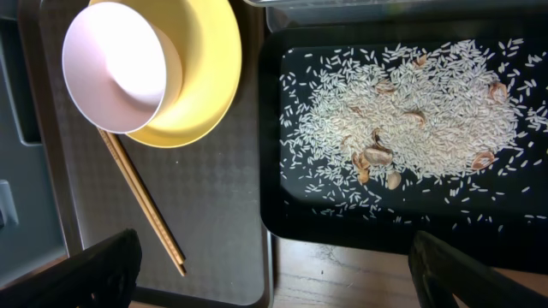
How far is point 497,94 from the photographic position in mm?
222

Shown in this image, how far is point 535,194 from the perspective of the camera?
234 millimetres

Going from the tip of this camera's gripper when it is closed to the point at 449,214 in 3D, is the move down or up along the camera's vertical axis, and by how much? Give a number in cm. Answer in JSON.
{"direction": "down", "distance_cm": 2.2}

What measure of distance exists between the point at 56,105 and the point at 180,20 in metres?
0.21

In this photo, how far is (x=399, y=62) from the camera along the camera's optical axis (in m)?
0.24

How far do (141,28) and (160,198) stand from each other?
192 millimetres

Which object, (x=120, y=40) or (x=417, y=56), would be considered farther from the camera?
(x=120, y=40)

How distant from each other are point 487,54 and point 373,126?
102 millimetres

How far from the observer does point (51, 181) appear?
369 mm

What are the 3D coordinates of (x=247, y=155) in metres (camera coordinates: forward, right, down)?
(0.295, -0.025, 0.003)

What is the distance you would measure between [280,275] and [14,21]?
433 millimetres

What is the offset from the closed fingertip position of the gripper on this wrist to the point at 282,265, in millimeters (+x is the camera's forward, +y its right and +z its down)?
(225, 14, 96)

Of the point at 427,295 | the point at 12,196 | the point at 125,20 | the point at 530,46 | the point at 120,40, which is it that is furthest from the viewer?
the point at 12,196

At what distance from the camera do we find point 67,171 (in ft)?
1.21

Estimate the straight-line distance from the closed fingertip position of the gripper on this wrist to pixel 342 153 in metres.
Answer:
0.19

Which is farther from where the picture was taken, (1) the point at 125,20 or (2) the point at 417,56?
(1) the point at 125,20

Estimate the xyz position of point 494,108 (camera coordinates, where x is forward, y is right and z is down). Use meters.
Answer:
(0.225, 0.183, -0.036)

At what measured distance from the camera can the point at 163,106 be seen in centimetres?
26.7

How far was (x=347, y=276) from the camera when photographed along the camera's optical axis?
30.1cm

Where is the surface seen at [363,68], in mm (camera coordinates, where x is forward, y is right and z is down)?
(248, 82, -76)

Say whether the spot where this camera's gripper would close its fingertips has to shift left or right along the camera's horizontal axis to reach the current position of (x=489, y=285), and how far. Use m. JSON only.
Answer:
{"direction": "right", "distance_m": 0.049}

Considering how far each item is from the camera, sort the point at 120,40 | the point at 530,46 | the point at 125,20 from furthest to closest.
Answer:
the point at 120,40 → the point at 125,20 → the point at 530,46

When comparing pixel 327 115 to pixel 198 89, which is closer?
pixel 327 115

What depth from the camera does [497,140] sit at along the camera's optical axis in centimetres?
23.0

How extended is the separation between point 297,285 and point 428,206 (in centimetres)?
16.8

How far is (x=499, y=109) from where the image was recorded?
0.22 m

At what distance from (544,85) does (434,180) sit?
10.7cm
